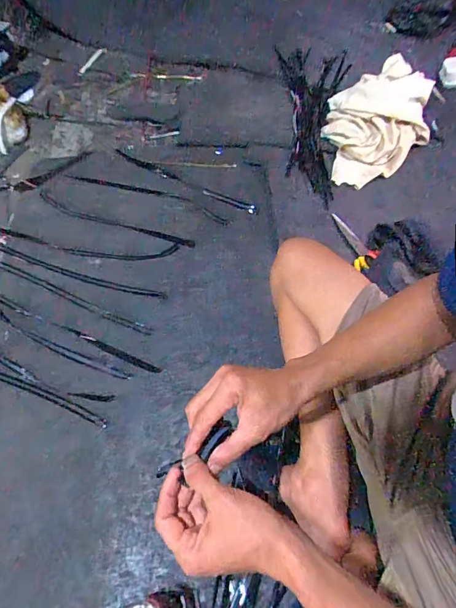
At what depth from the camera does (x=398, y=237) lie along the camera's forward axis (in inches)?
33.94

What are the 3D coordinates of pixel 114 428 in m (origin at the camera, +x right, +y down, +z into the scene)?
(-0.216, 0.236, 0.742)

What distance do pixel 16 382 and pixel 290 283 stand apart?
57.5cm

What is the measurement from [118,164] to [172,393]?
62.0 centimetres

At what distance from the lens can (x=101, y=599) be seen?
0.601 m

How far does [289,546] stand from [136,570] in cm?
41.2

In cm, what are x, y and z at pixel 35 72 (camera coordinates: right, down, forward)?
(-69.2, -83.6, 141.1)

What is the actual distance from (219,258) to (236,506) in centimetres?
59.2

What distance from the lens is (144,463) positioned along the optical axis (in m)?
0.707

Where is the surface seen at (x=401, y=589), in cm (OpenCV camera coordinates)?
(18.1, 29.8, 40.8)

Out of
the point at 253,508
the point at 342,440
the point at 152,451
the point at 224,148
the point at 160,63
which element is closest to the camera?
the point at 253,508

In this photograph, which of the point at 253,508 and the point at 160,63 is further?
the point at 160,63

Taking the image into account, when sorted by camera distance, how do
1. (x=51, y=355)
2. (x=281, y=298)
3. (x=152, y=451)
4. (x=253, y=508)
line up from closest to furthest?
(x=253, y=508)
(x=281, y=298)
(x=152, y=451)
(x=51, y=355)

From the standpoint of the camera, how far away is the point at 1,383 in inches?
30.64

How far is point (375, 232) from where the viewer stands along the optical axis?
0.879m

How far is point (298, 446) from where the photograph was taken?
1.942 feet

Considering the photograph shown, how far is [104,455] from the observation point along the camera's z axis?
0.719 metres

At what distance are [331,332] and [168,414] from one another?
13.84 inches

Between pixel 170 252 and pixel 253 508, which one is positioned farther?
pixel 170 252

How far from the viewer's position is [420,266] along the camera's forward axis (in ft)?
2.704

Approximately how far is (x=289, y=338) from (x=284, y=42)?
70.3 centimetres

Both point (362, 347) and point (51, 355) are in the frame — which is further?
point (51, 355)

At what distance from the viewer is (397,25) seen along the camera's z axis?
102.3 centimetres
